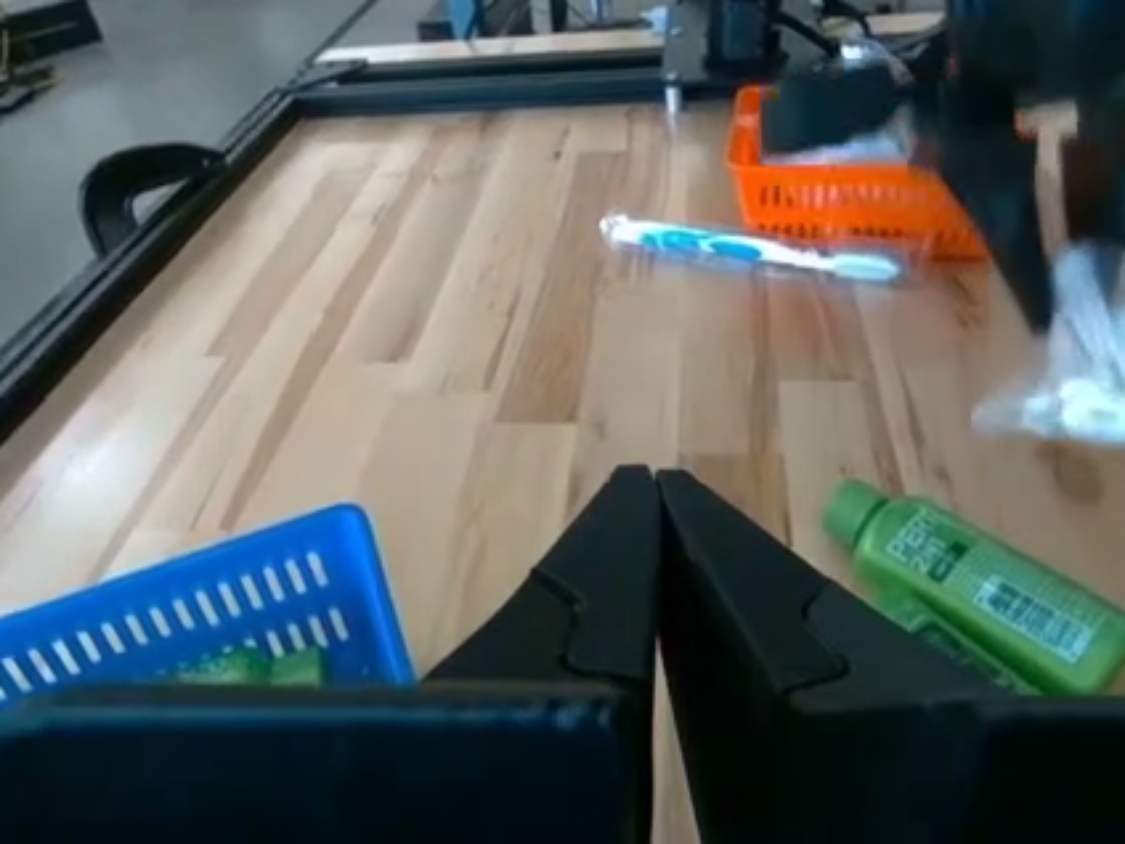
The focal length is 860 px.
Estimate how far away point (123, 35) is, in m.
4.415
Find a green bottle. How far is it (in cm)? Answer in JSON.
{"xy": [1059, 635], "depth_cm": 25.5}
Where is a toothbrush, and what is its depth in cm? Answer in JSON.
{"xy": [688, 242], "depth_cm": 48.7}
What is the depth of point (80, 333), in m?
0.478
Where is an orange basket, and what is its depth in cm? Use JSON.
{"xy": [807, 203], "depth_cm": 46.5}
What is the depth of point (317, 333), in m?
0.471
